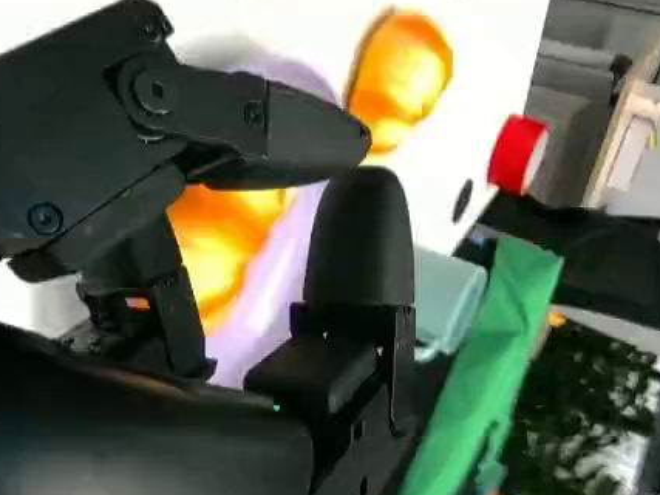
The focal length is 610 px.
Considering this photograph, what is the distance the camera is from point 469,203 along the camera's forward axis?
30.00 inches

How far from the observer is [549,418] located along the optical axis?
384.3 cm

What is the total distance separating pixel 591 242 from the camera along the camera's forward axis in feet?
4.506

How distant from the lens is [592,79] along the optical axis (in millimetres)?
1796

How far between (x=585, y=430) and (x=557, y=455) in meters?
0.239

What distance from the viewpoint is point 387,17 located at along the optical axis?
0.397 m

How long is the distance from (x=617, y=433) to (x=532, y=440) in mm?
530

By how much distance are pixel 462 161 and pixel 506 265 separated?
497 millimetres

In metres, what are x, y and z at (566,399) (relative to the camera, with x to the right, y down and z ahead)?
(1.513, 0.978, 3.826)

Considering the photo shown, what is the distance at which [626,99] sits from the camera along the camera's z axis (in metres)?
1.670

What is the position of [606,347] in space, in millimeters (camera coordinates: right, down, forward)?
(1765, 639, 3838)

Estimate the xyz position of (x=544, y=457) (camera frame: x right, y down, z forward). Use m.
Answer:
(1.394, 1.363, 3.847)

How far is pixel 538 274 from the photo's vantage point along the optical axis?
44.29 inches

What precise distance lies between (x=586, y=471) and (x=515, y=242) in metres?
3.318

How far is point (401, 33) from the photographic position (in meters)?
0.377

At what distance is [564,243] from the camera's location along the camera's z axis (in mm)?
1392

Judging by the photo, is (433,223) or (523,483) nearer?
(433,223)

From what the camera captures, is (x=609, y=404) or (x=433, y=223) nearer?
(x=433, y=223)

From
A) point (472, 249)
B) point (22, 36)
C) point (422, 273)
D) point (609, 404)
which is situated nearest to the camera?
point (22, 36)

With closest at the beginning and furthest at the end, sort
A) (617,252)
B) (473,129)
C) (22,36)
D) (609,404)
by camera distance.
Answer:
(22,36) < (473,129) < (617,252) < (609,404)

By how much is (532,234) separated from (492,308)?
1.429 feet

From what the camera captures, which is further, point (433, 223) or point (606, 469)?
point (606, 469)

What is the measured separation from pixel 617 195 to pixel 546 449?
236.4cm
